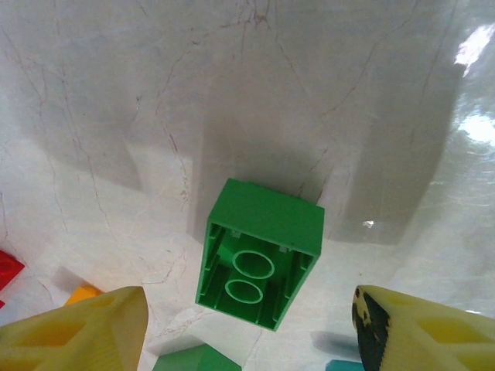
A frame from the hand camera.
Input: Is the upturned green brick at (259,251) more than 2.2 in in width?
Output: no
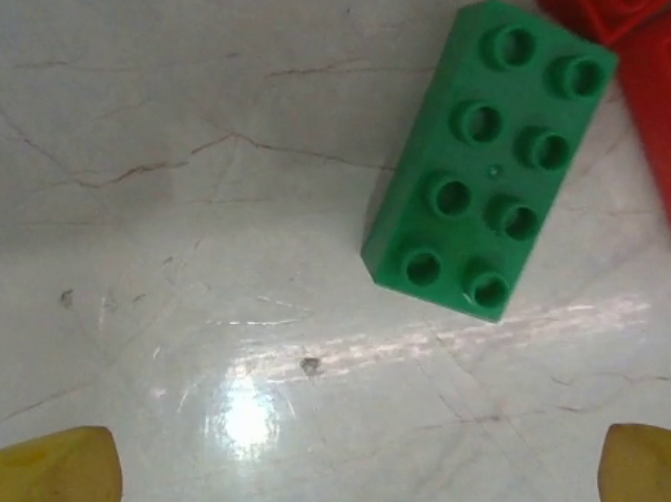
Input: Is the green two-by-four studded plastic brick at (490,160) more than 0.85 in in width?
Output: yes
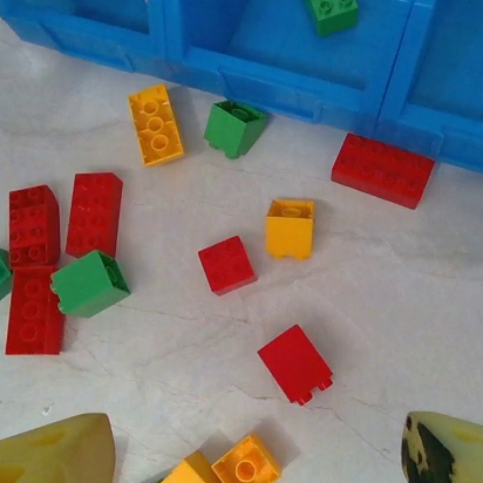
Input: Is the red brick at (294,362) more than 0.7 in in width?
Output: yes
